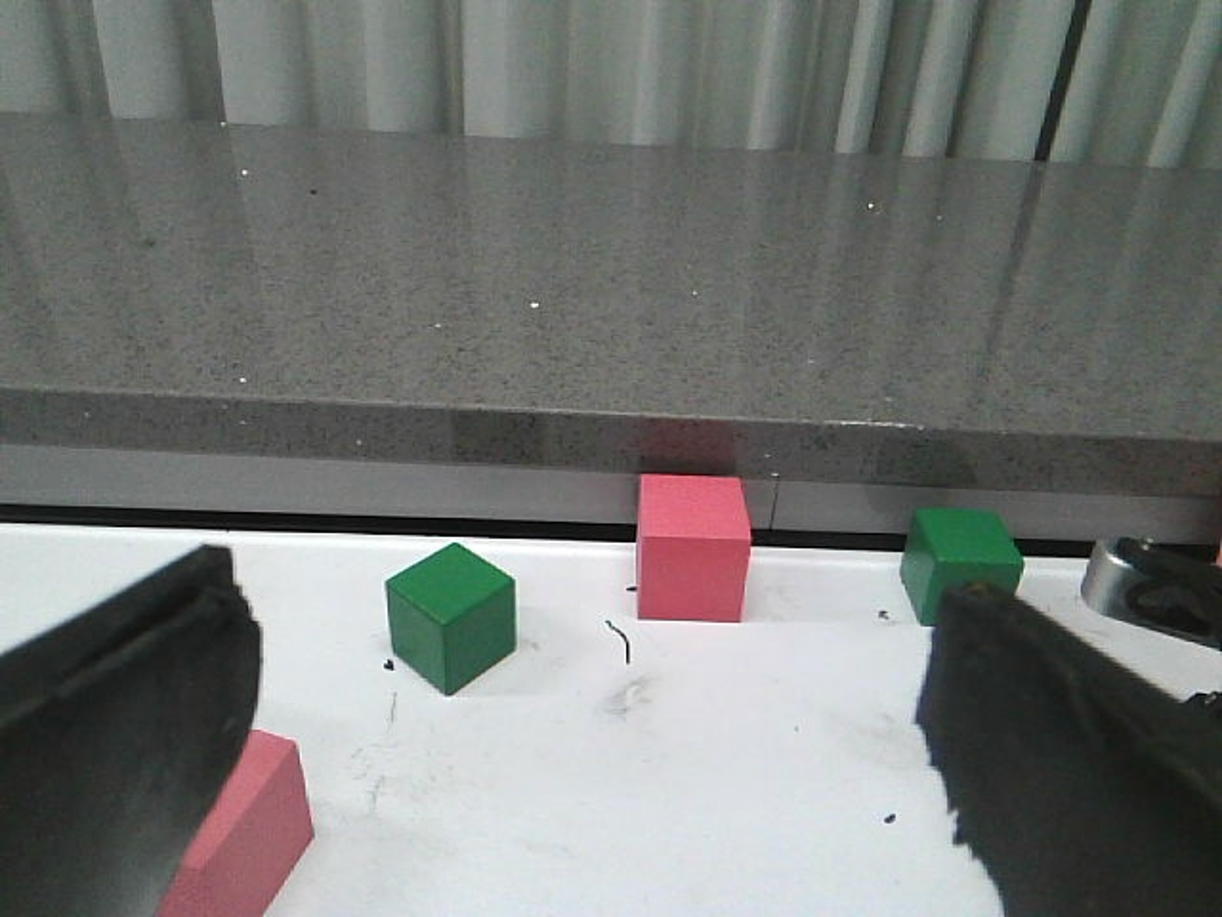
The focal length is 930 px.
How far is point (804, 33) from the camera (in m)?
1.06
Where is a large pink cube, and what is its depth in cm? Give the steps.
Position in the image: (694, 524)
Edge pixels: (690, 620), (696, 477)
Apparent span = sqrt((696 - 690)^2 + (620 - 477)^2) = 143 px
Physical span ≈ 8.2 cm
Distance = focal length * physical span / apparent span = 930 * 8.2 / 143 = 53.3 cm
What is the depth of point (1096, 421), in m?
0.56
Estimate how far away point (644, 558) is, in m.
0.51
